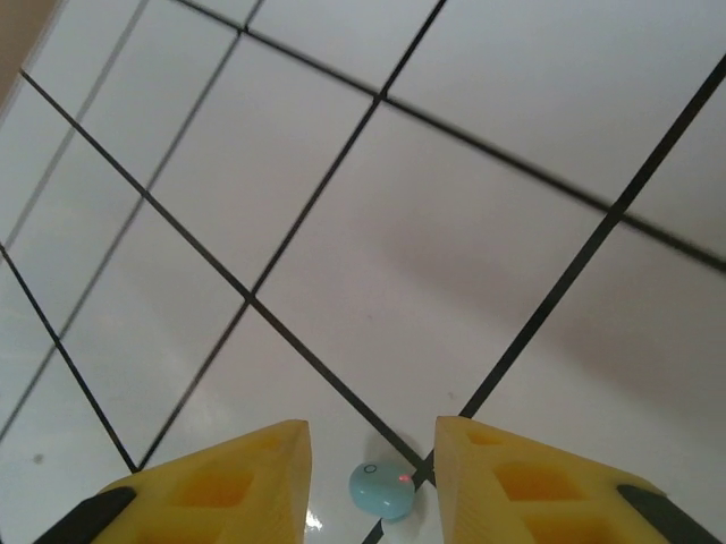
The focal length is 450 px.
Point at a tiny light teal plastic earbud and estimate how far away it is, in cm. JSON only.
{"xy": [381, 487], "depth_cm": 14.0}
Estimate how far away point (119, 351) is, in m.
0.226
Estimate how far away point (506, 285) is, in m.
0.145
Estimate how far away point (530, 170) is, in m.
0.148
